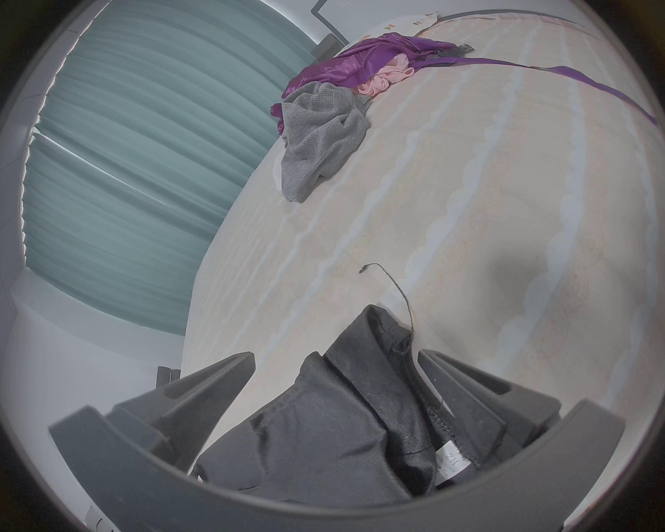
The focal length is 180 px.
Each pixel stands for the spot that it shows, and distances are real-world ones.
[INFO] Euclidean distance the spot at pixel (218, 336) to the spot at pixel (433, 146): 20 in.
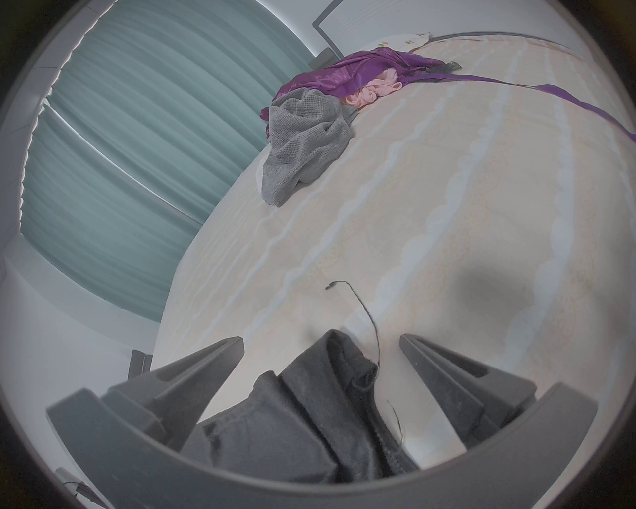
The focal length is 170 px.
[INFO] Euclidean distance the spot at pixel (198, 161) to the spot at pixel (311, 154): 54 in.
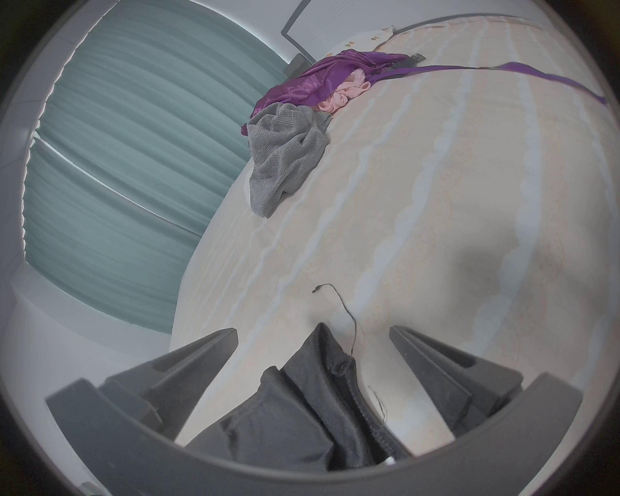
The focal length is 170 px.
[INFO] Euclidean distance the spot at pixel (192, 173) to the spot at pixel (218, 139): 14 in.
